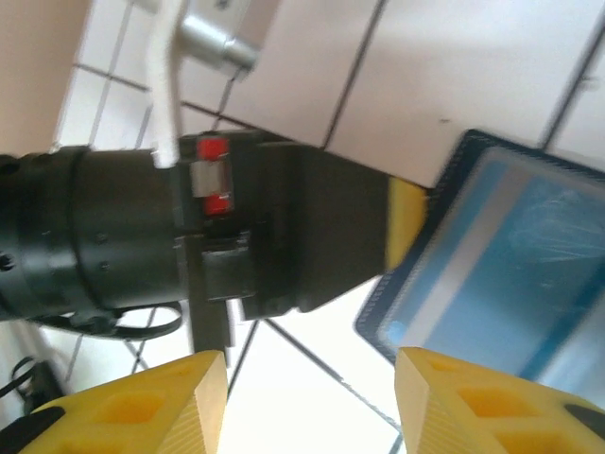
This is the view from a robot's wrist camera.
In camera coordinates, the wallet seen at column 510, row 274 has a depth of 13.6 centimetres.
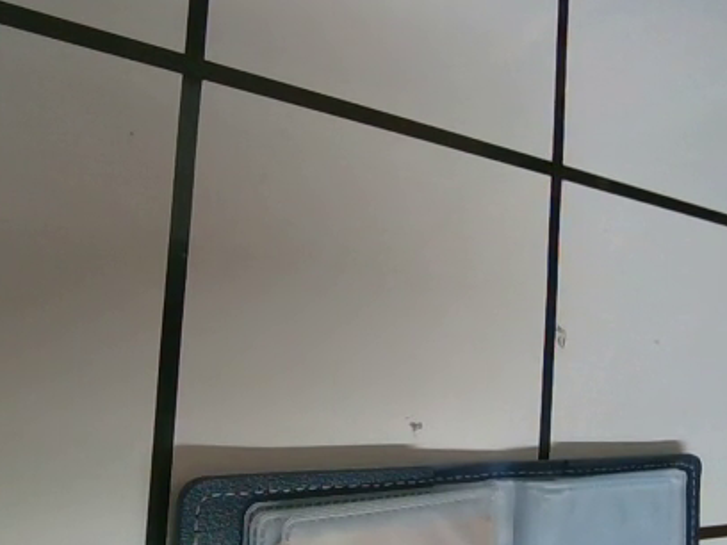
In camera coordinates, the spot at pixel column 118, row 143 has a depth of 13.1 centimetres.
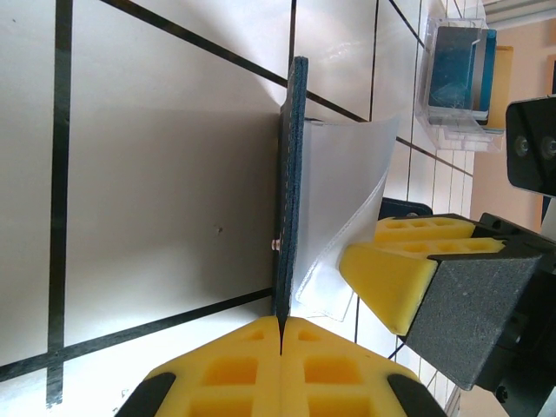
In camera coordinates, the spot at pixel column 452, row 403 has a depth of 63.0 centimetres.
